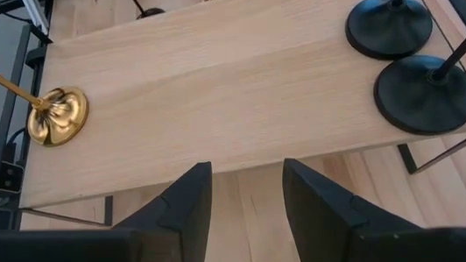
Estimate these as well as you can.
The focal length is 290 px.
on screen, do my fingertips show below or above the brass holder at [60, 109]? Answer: below
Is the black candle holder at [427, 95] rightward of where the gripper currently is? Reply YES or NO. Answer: YES
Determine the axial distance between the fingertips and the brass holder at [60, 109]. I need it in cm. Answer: approximately 17.5 cm
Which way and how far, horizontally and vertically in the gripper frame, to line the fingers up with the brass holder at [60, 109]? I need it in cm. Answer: 17.4 cm left / 3.2 cm down
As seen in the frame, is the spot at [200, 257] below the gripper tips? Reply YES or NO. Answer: YES
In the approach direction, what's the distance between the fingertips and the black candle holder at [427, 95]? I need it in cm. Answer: approximately 11.2 cm
